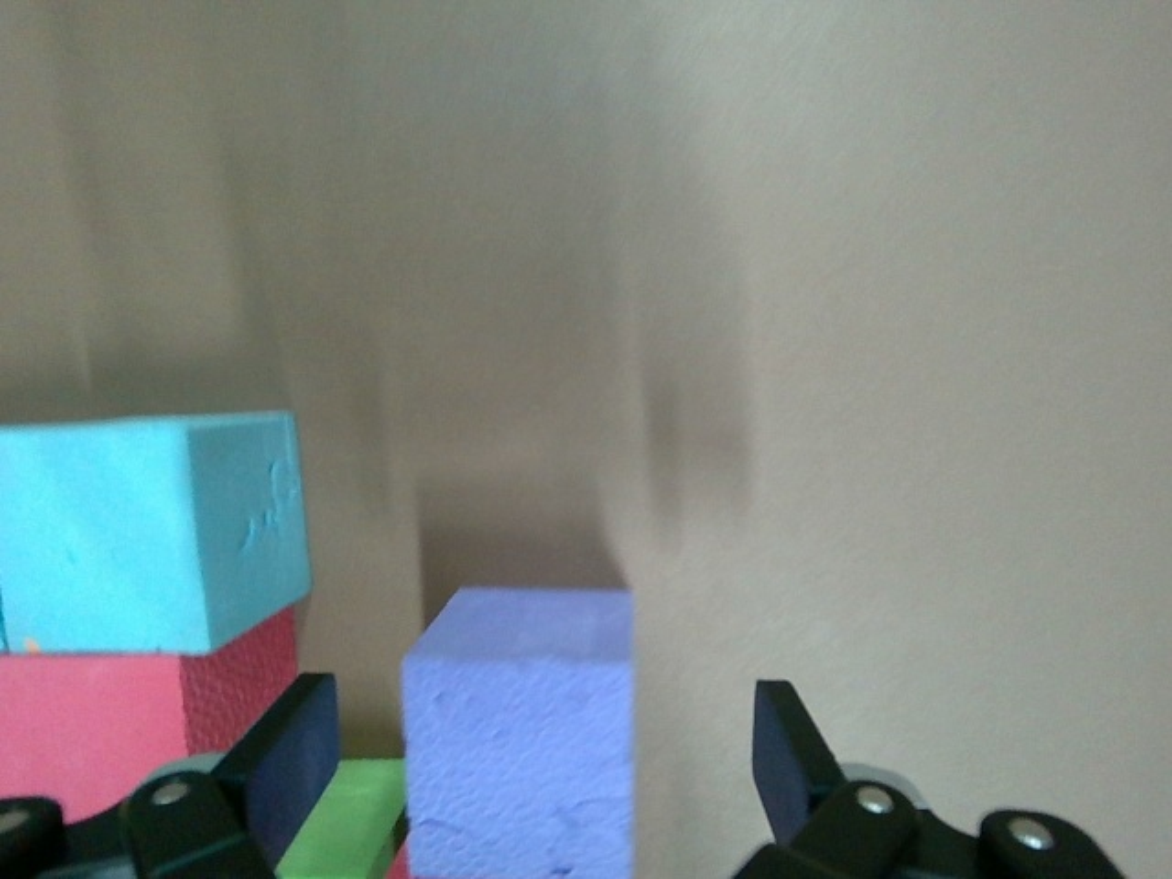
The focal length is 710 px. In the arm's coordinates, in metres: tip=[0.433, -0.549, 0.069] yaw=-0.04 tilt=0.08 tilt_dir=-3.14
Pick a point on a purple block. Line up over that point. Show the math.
Purple block: at (522, 735)
Where the gripper would land: (554, 693)
Gap right in the picture ≈ -0.009 m
Gap up in the picture ≈ -0.011 m
Picture right, in the arm's axes = (cos(yaw), sin(yaw)) = (cos(-0.04), sin(-0.04)) = (0.999, -0.040)
Picture up, in the arm's axes = (-sin(yaw), cos(yaw)) = (0.040, 0.999)
Move = gap right · picture right + gap up · picture up = -0.009 · (0.999, -0.040) + (-0.011) · (0.040, 0.999) = (-0.009, -0.011) m
Goal = tip + move = (0.433, -0.549) + (-0.009, -0.011) = (0.424, -0.560) m
Length of the move = √((-0.009)² + (-0.011)²) = 0.014 m
Lined up already (within 0.02 m)? 0.014 < 0.02, so yes
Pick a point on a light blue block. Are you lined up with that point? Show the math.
Light blue block: at (149, 531)
Where the gripper would land: (554, 693)
Gap right in the picture ≈ -0.105 m
Gap up in the picture ≈ 0.040 m
Picture right, in the arm's axes = (cos(yaw), sin(yaw)) = (cos(-0.04), sin(-0.04)) = (0.999, -0.040)
Picture up, in the arm's axes = (-sin(yaw), cos(yaw)) = (0.040, 0.999)
Move = gap right · picture right + gap up · picture up = -0.105 · (0.999, -0.040) + 0.040 · (0.040, 0.999) = (-0.103, 0.044) m
Goal = tip + move = (0.433, -0.549) + (-0.103, 0.044) = (0.330, -0.505) m
Length of the move = √((-0.103)² + 0.044²) = 0.112 m
Lined up (within 0.02 m)? 0.112 ≥ 0.02, so no
